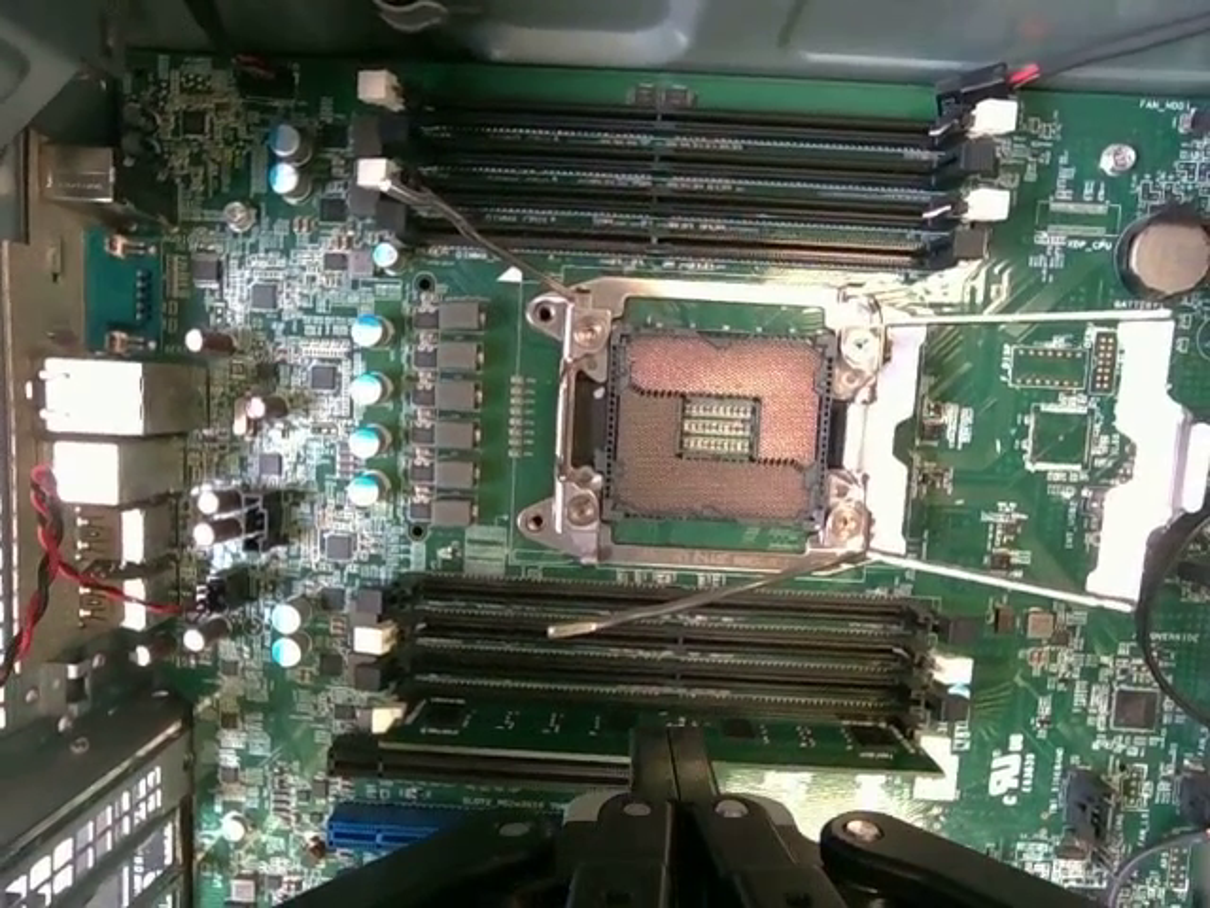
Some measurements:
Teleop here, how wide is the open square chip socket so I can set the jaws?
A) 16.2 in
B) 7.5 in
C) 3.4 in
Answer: C)
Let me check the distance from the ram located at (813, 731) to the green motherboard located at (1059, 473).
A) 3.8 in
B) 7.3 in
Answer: A)
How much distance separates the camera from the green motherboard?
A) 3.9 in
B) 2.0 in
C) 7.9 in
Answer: C)
